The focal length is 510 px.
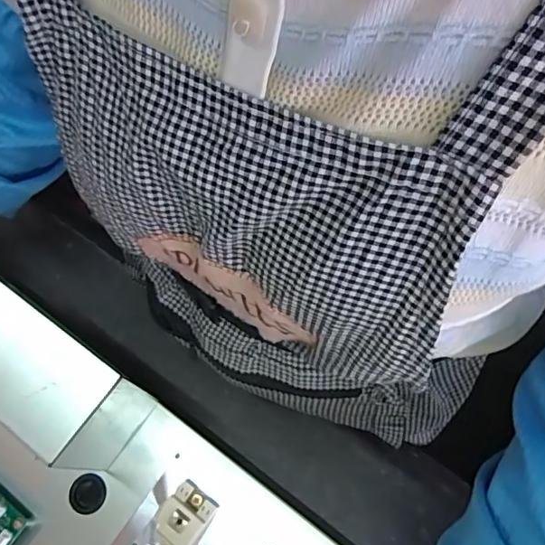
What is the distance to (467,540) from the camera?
33.8cm

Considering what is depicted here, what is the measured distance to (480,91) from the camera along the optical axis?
15.3 cm

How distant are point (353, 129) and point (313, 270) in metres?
0.06

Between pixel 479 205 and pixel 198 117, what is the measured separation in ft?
0.37

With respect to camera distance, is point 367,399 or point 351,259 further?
point 367,399

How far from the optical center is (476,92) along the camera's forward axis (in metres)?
0.15

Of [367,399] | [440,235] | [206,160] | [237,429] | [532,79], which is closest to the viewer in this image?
[532,79]

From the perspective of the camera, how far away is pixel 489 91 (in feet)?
0.50

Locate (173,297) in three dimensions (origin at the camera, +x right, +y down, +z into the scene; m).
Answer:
(-0.081, 0.020, 0.413)

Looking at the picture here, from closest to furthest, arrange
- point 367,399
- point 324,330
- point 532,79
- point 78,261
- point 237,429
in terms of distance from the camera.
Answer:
point 532,79 < point 324,330 < point 367,399 < point 237,429 < point 78,261

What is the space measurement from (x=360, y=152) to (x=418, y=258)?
0.05 m

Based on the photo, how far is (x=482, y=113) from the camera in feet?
0.51

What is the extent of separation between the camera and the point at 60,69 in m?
0.24

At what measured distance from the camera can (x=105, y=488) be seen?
42.0 cm

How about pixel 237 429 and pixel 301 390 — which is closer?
pixel 301 390

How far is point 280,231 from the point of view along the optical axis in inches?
8.65

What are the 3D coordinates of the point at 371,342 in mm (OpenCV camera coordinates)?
(44, 32, 234)

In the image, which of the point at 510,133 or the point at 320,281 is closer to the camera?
the point at 510,133

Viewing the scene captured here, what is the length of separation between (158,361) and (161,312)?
119mm

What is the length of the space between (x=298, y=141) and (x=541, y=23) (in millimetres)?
81

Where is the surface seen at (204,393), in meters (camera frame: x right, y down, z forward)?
(-0.067, 0.119, 0.502)

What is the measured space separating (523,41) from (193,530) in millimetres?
374

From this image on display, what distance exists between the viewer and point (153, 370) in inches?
20.67
